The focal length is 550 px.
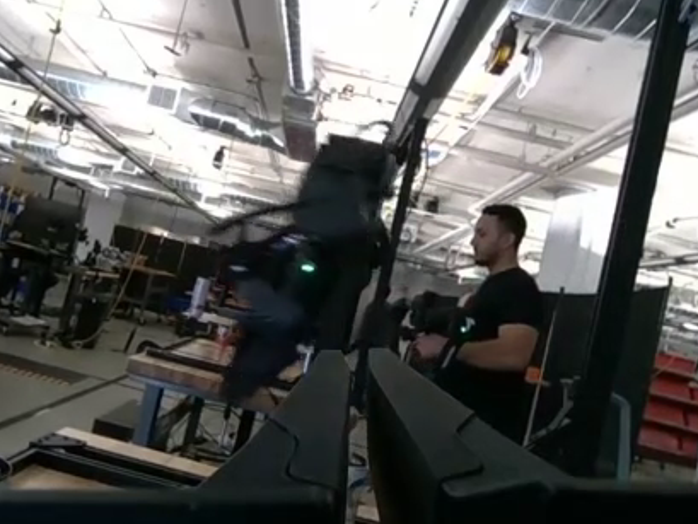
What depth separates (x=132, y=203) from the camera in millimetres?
5220

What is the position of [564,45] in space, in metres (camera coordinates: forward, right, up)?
(3.378, 1.250, 1.267)

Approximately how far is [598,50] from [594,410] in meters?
3.150

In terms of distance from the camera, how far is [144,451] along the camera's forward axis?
0.834m

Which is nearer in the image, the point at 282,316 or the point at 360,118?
the point at 282,316

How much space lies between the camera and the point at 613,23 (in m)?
2.322

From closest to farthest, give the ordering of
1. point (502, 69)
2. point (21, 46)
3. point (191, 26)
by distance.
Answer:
point (502, 69), point (191, 26), point (21, 46)

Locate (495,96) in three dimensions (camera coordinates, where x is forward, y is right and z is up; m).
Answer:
(3.686, 0.937, 1.065)

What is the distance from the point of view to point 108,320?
4964 millimetres

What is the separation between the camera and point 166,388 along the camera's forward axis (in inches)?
62.69

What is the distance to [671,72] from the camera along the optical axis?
79.1cm

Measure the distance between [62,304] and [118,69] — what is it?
2196 mm

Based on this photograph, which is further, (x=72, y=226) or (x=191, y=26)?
(x=72, y=226)

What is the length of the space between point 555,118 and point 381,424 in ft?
14.565

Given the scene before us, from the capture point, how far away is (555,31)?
129.29 inches

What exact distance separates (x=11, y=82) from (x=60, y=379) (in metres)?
2.717

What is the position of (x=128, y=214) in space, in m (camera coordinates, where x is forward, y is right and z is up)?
(5.206, -2.133, 0.463)

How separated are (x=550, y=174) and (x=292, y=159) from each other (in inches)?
91.68

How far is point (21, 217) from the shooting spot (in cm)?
472.1

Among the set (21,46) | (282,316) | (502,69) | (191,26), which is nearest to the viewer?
(282,316)

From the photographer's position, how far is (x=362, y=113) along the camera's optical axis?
4516mm

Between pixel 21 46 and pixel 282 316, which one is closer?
pixel 282 316

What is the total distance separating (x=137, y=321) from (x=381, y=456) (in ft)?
17.591
